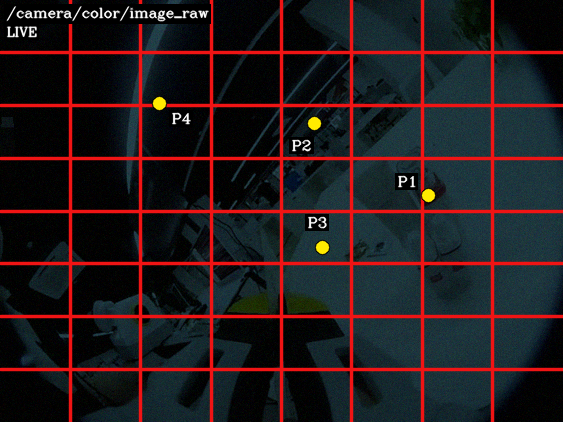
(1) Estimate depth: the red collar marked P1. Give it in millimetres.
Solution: approximately 148 mm
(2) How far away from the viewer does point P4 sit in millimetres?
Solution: approximately 1657 mm
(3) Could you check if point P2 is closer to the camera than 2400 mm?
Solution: no
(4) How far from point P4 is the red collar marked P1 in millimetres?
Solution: approximately 2590 mm
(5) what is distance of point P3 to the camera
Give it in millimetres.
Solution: approximately 629 mm
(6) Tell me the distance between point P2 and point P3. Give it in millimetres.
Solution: approximately 5452 mm
